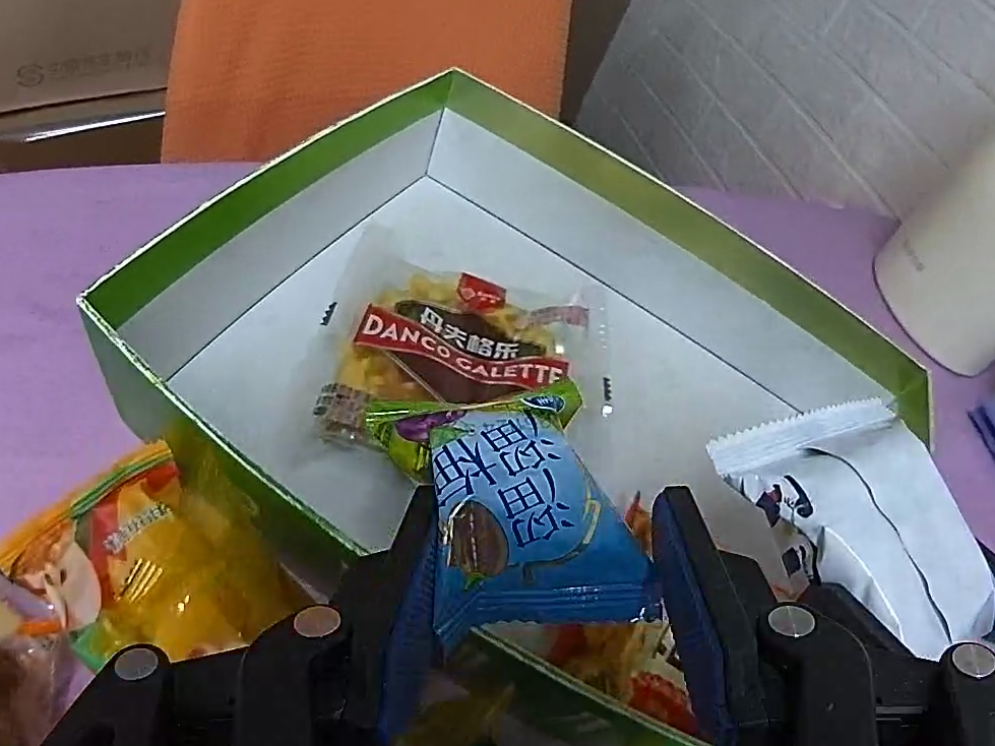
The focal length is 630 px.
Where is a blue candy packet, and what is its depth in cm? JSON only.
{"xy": [531, 543], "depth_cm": 11.4}
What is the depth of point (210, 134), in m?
0.46
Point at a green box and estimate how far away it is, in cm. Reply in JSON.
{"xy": [203, 327], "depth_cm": 21.4}
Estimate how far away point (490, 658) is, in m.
0.14
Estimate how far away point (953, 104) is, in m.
0.46
